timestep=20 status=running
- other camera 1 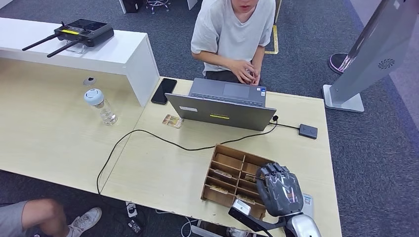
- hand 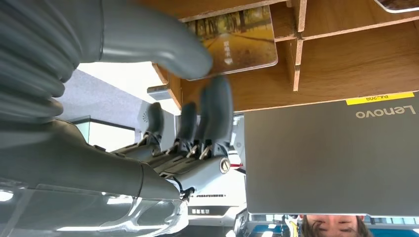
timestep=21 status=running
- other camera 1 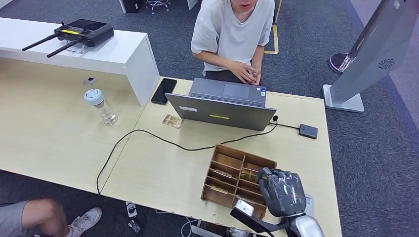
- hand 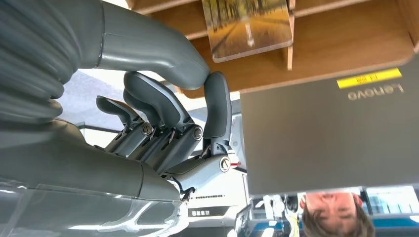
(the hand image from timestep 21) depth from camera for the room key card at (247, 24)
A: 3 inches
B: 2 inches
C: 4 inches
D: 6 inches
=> D: 6 inches
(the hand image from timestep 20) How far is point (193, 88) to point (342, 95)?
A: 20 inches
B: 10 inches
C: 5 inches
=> C: 5 inches
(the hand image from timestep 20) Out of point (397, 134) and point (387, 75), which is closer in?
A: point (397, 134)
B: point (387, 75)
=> B: point (387, 75)
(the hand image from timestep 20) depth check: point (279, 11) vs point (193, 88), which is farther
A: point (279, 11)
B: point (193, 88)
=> B: point (193, 88)
